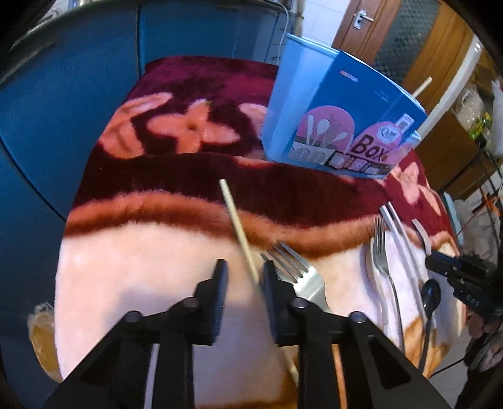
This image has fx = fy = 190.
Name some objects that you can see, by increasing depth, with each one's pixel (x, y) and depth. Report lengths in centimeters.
- silver metal fork: [308, 284], 12.6 cm
- blue box: [328, 110], 12.7 cm
- silver metal fork: [380, 260], 14.9 cm

